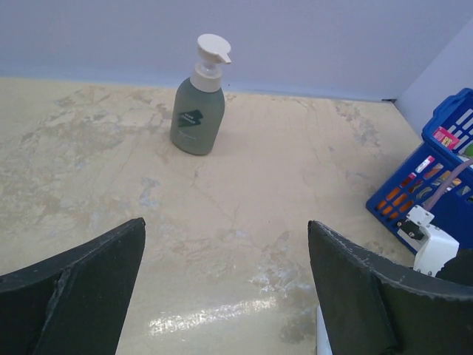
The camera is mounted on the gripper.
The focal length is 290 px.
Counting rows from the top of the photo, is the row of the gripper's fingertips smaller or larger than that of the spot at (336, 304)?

Smaller

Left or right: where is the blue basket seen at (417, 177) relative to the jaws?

Right

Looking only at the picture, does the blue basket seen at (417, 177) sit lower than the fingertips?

No

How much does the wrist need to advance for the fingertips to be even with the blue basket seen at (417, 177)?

About 237 mm

